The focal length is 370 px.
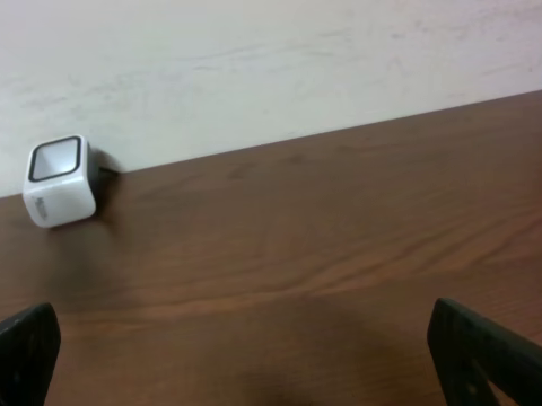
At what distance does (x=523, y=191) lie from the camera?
0.39m

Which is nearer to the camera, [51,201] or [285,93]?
[51,201]

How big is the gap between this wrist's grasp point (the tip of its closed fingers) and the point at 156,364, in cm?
21.6

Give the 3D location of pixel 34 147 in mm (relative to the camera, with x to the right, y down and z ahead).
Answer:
(-370, -87, 539)

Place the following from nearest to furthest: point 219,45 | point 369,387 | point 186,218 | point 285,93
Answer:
point 369,387 < point 186,218 < point 219,45 < point 285,93

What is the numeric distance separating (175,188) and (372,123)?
321mm

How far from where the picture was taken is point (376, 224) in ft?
1.24

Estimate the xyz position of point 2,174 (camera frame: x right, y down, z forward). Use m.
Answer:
(-0.435, -0.047, 0.554)

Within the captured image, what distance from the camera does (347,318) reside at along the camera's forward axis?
288 millimetres

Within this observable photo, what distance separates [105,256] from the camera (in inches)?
15.63

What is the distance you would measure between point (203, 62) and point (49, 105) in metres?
0.24

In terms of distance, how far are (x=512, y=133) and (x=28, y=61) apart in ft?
2.15

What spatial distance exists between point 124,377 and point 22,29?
0.47m

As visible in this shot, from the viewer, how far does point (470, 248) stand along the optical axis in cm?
33.3

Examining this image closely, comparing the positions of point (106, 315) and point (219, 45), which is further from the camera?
point (219, 45)

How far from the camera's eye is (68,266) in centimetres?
39.1

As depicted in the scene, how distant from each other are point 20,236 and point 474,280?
1.706ft

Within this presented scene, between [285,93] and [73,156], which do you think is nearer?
[73,156]

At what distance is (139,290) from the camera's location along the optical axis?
1.130 ft

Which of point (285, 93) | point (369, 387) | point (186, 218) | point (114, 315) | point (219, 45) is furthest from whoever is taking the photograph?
point (285, 93)

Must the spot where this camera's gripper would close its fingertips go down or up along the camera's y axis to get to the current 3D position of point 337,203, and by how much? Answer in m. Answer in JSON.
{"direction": "up", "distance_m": 0.034}

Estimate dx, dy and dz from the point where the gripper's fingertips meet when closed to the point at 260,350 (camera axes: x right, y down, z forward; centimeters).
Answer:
(0.0, 7.6, 18.0)

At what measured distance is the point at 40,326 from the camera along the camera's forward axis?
3.30 inches

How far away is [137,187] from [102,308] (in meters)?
0.23

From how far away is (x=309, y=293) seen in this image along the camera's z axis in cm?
31.4

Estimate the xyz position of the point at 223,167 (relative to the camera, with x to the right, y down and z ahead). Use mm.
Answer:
(-72, -52, 537)

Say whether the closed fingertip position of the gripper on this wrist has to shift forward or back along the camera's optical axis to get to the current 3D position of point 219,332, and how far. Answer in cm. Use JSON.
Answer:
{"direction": "forward", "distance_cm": 19.8}
